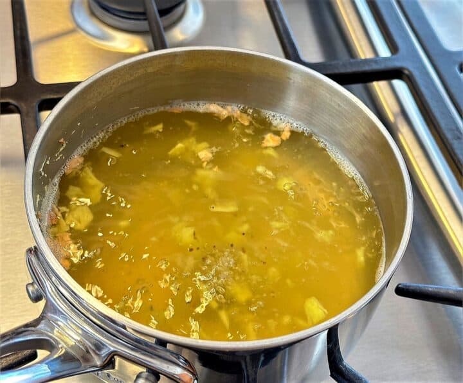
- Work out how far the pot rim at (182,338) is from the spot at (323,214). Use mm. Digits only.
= 155
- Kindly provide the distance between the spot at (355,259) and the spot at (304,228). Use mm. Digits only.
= 35
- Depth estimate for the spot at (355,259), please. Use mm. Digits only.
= 470
